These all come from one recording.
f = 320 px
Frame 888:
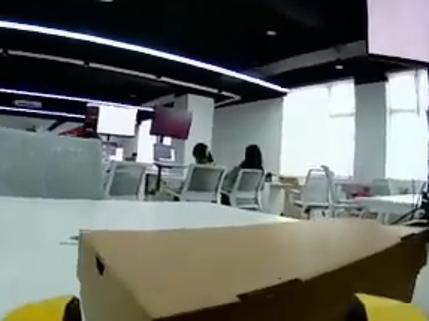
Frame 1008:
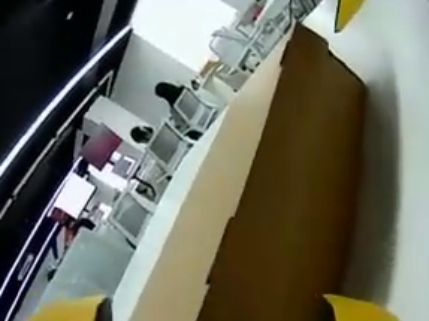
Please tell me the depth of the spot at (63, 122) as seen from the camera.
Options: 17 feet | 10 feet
17 feet
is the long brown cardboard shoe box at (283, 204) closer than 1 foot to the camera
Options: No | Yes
Yes
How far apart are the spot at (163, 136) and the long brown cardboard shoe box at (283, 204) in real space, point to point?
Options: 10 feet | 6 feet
10 feet
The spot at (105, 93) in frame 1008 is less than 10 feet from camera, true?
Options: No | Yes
No
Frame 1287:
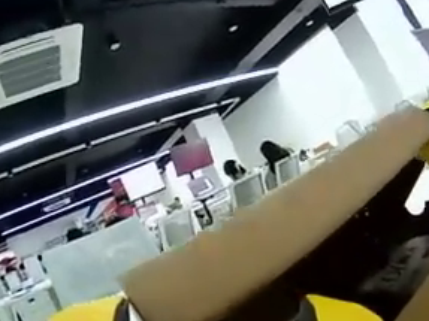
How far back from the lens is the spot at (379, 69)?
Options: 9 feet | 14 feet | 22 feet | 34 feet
14 feet
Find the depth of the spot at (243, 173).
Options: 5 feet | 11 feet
11 feet
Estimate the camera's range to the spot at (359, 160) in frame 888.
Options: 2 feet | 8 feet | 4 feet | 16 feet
16 feet
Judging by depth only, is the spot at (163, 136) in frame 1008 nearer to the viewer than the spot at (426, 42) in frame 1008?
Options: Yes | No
No
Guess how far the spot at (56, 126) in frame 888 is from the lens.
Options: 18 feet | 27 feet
18 feet
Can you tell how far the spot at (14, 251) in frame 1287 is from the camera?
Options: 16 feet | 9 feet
16 feet
